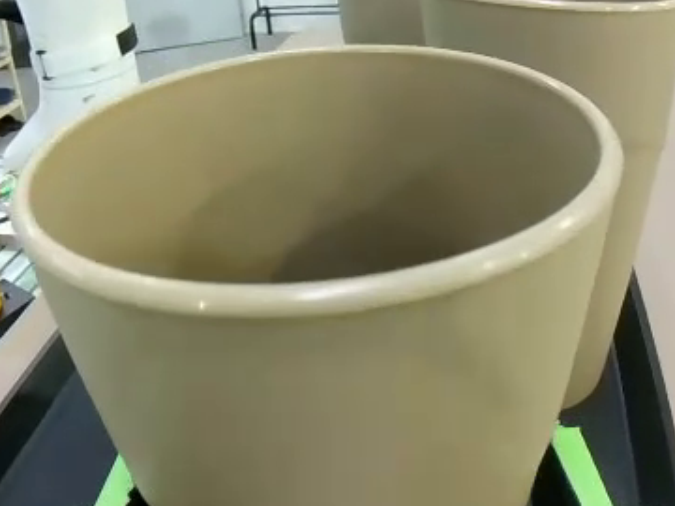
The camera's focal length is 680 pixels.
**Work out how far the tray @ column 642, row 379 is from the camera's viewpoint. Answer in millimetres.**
Approx. 251 mm.

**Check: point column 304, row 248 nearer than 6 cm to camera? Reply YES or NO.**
NO.

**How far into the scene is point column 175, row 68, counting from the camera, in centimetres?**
Approx. 374.7 cm.

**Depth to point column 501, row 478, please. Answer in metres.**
Approx. 0.081 m.

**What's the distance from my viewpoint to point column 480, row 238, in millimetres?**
Approx. 120 mm.

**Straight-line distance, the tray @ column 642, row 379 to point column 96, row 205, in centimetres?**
Approx. 22.8 cm.

